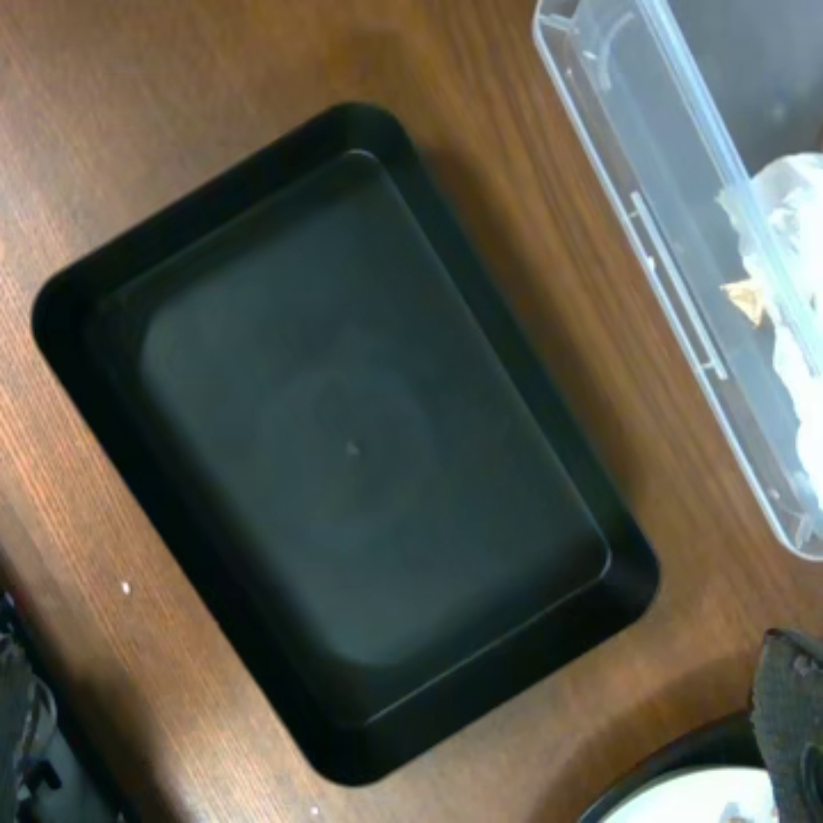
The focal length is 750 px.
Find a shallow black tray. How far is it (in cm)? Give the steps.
Location: (289, 353)
Opposite edges: (194, 194), (502, 697)
Size in pixels = sqrt((502 - 194)^2 + (697 - 194)^2) = 590 px
Real size ≈ 27.9 cm
Depth = focal length * real size / size in pixels = 750 * 27.9 / 590 = 35.5 cm
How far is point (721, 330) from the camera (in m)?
0.37
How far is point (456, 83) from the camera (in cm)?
36.4
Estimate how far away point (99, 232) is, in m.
0.36
